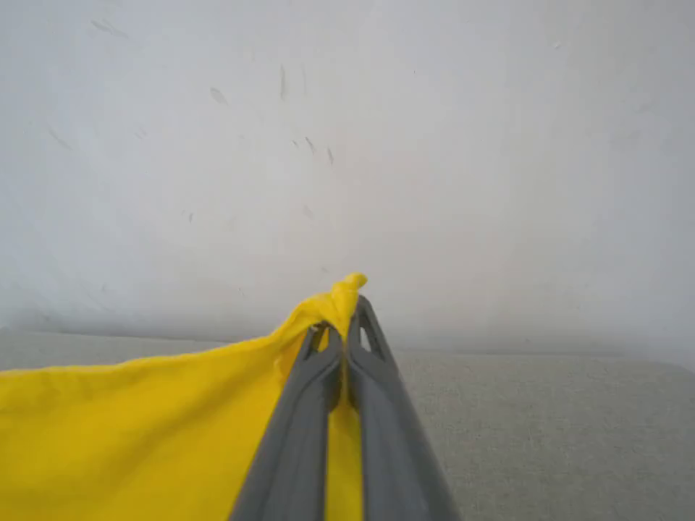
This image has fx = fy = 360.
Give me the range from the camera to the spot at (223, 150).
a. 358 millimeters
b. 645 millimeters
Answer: a
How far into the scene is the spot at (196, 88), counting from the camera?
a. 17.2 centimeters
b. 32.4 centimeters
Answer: b
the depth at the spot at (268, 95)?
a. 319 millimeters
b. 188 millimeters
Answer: a
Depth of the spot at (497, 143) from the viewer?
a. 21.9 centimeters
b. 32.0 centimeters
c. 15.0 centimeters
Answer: b
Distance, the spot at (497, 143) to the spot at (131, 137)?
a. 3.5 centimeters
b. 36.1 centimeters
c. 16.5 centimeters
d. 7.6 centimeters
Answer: b
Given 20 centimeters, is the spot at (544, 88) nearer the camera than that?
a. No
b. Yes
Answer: a
